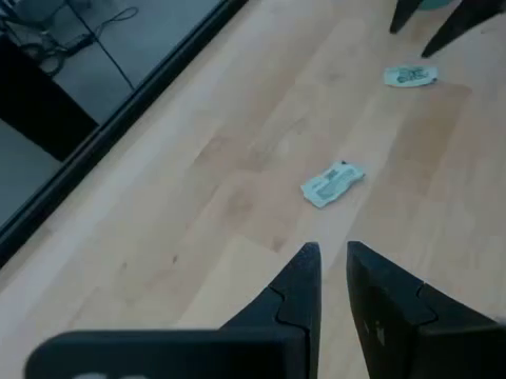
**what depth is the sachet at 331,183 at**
Somewhere near 0.330 meters.

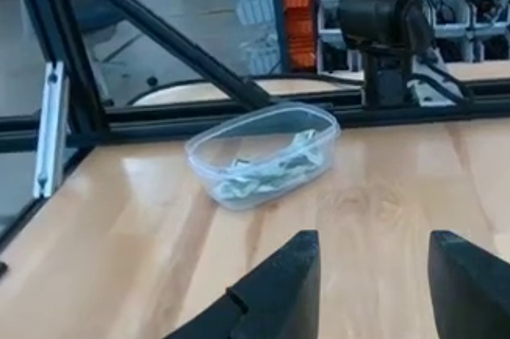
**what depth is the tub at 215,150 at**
Somewhere near 0.526 meters.

